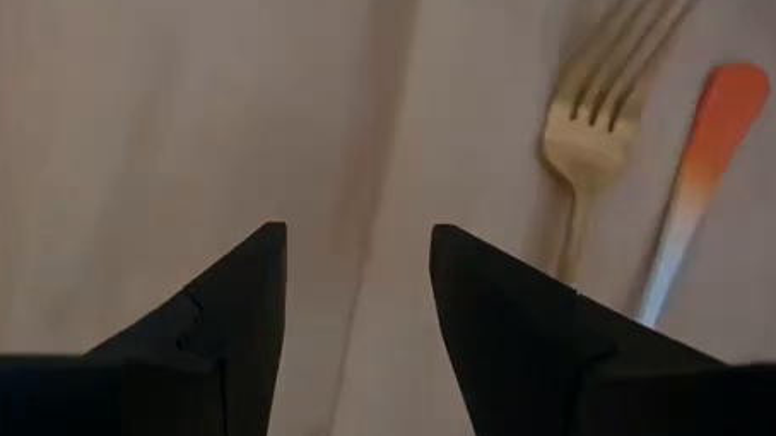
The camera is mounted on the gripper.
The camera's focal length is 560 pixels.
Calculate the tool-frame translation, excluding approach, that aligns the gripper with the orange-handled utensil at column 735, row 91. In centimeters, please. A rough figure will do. 12 cm right; 2 cm up
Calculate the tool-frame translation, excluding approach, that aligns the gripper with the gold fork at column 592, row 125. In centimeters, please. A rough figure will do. 7 cm right; 1 cm up
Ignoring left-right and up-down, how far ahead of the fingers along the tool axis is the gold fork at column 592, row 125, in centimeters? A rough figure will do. 6 cm
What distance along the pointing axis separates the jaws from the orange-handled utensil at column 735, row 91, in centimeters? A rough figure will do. 7 cm
